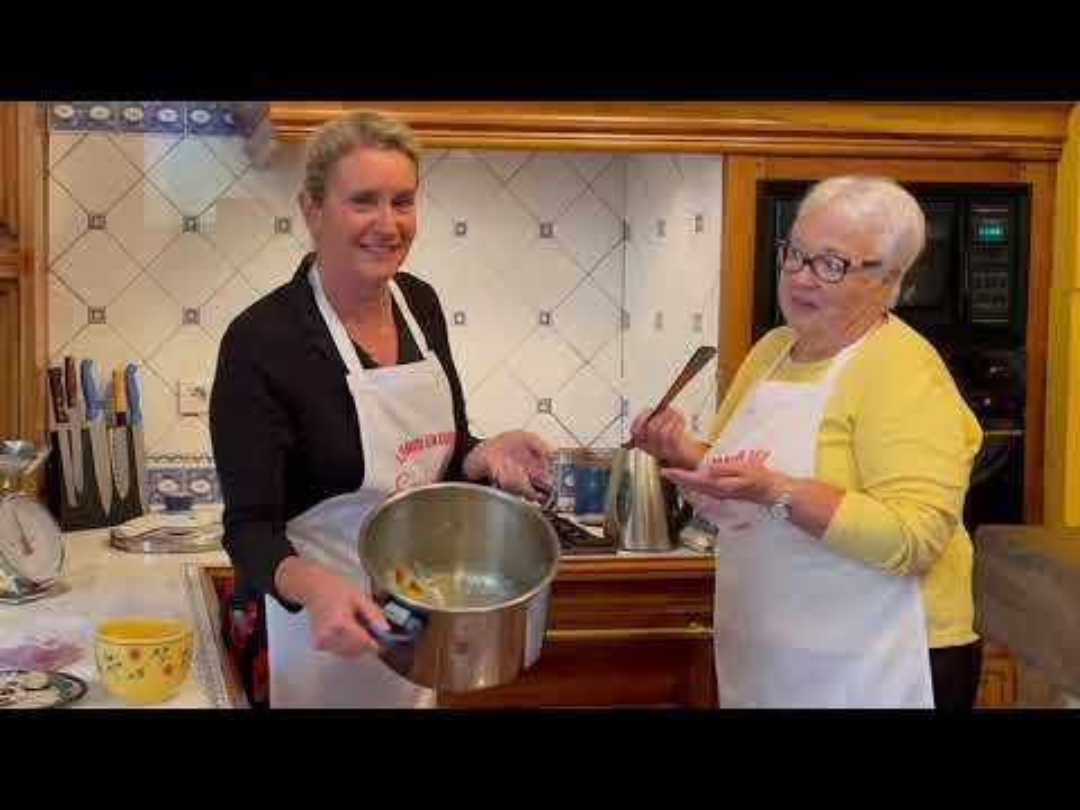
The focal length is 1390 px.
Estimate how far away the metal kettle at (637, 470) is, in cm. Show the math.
Edges: (698, 347), (655, 551)
Actual size: about 33.3 cm
Apparent size = sqrt((698 - 655)^2 + (551 - 347)^2) = 208 px
Distance from the camera = focal length * actual size / apparent size = 1390 * 33.3 / 208 = 222.5 cm
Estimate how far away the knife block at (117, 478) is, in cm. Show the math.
Edges: (84, 426), (84, 530)
Actual size: about 17.5 cm
Apparent size = 530 - 426 = 104 px
Distance from the camera = focal length * actual size / apparent size = 1390 * 17.5 / 104 = 233.9 cm
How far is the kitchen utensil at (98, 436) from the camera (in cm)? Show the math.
Edges: (85, 358), (110, 512)
Actual size: about 26.4 cm
Apparent size = sqrt((110 - 85)^2 + (512 - 358)^2) = 156 px
Distance from the camera = focal length * actual size / apparent size = 1390 * 26.4 / 156 = 235.2 cm
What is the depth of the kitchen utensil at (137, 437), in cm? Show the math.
Edges: (132, 362), (142, 512)
Actual size: about 26.1 cm
Apparent size = sqrt((142 - 132)^2 + (512 - 362)^2) = 150 px
Distance from the camera = focal length * actual size / apparent size = 1390 * 26.1 / 150 = 241.9 cm
